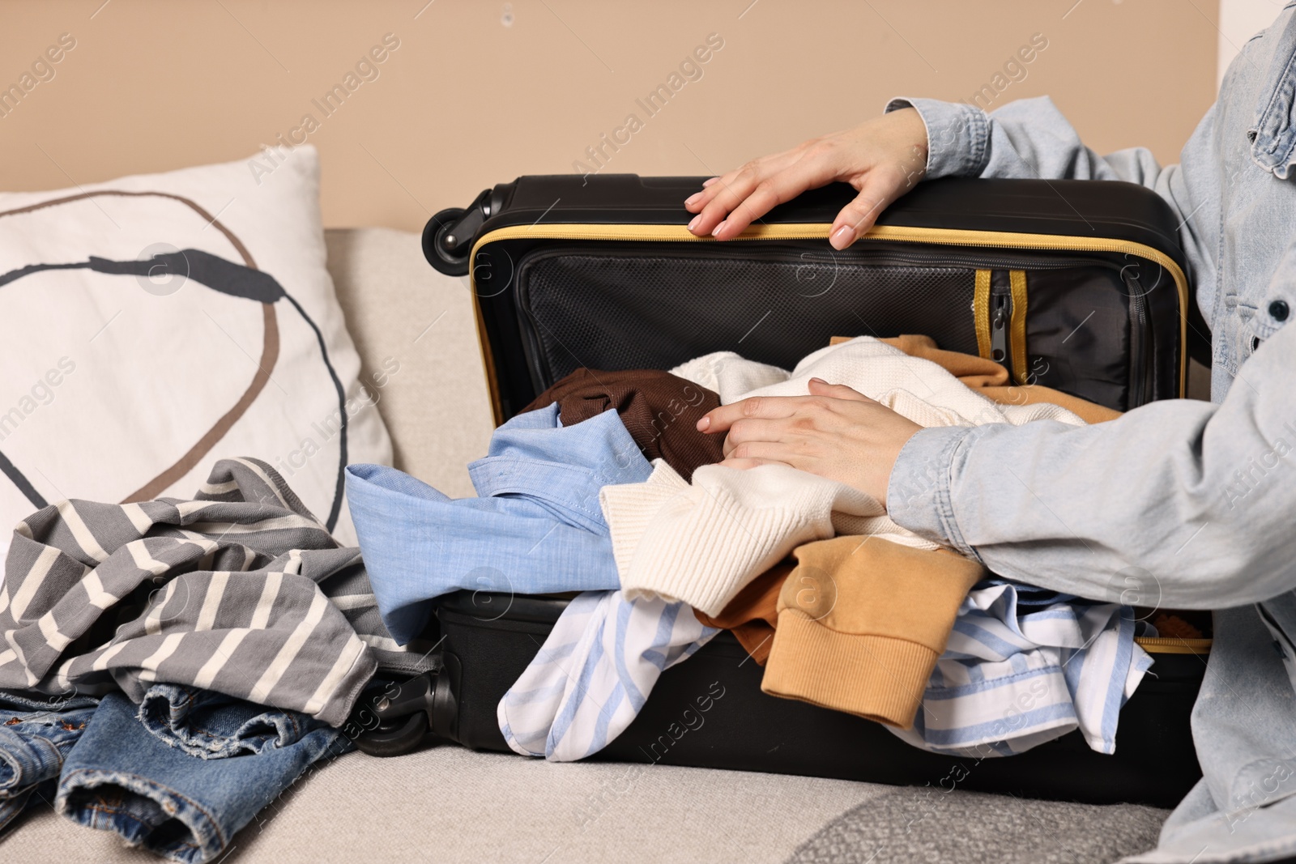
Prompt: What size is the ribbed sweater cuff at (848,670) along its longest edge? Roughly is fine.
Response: around 9 centimetres

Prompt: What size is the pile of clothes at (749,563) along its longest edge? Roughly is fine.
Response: around 51 centimetres

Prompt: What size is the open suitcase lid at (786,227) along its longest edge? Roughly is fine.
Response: around 57 centimetres

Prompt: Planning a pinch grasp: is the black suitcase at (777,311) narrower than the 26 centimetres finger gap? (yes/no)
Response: no

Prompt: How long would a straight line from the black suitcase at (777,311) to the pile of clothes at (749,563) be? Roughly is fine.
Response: around 32 centimetres

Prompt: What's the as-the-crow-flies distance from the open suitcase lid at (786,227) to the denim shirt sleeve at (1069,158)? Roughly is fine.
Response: around 29 centimetres

